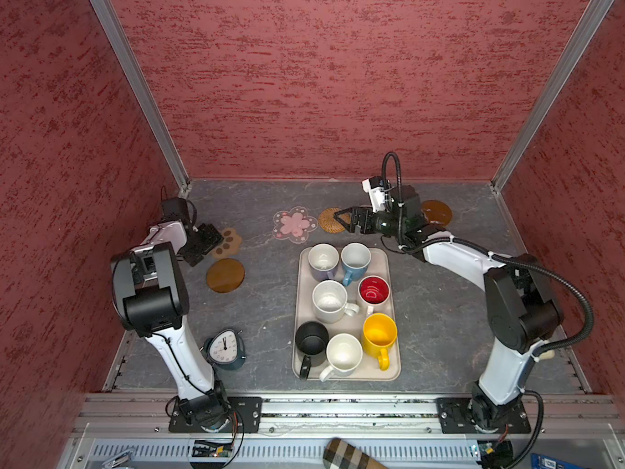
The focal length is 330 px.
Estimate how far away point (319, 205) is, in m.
1.170
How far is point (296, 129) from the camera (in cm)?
108.9
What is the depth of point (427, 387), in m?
0.804
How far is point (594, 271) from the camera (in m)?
0.821
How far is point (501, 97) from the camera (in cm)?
100.1
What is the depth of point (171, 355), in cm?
57.7
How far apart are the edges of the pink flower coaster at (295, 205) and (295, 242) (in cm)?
14.2
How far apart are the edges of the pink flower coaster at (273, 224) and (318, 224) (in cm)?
15.2
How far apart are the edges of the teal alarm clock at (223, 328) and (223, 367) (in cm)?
8.8
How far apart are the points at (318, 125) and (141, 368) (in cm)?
84.1
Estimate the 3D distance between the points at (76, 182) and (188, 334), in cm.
44.8
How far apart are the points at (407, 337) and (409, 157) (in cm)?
61.3
